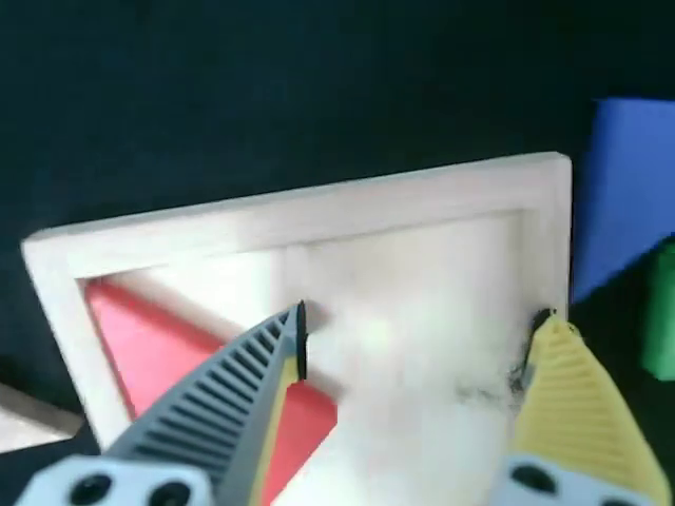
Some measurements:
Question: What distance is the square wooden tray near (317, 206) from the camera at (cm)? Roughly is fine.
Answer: roughly 10 centimetres

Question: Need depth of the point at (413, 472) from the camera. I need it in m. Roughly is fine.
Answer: roughly 0.14 metres

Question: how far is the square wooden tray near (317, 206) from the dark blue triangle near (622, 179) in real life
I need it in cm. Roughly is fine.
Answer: roughly 7 centimetres

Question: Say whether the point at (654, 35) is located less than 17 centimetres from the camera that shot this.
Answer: yes

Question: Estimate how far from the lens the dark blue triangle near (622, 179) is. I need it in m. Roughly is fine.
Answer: roughly 0.10 metres

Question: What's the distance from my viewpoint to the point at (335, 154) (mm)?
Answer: roughly 103 millimetres

